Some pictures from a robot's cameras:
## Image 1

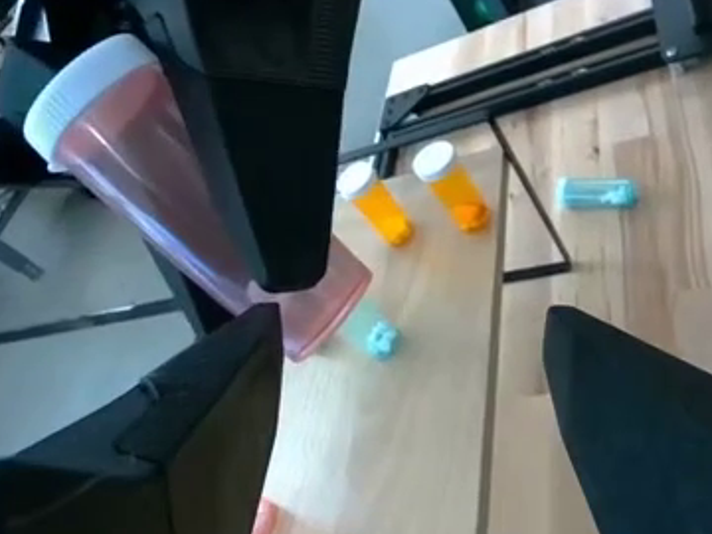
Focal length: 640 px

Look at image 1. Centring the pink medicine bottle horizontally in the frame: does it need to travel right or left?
Right.
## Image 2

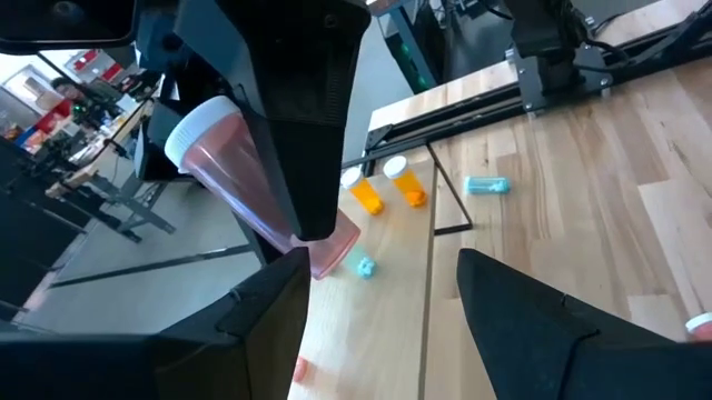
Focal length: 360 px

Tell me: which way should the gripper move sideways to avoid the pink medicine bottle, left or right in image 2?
Right.
